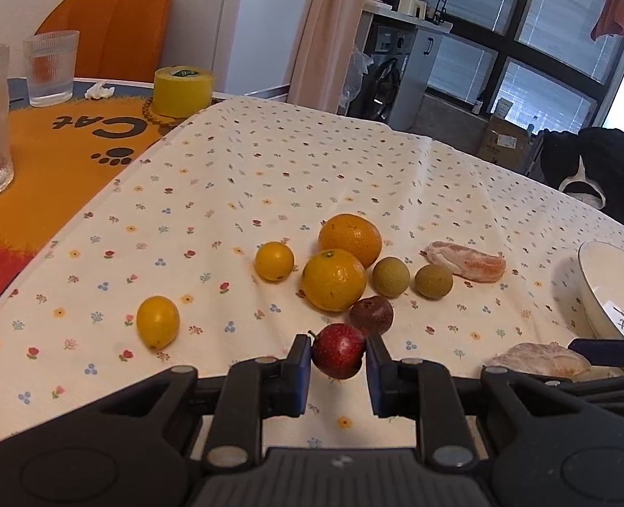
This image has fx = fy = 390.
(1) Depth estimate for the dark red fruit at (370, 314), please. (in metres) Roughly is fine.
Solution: 0.22 metres
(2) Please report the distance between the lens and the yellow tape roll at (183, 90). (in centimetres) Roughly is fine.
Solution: 42 centimetres
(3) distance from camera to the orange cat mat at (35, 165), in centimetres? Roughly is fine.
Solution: 30 centimetres
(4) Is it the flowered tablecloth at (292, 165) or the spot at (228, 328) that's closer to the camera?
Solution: the spot at (228, 328)
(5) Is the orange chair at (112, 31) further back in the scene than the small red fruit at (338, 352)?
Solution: yes
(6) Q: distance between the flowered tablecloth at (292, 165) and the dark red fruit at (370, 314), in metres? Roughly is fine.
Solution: 0.21 metres
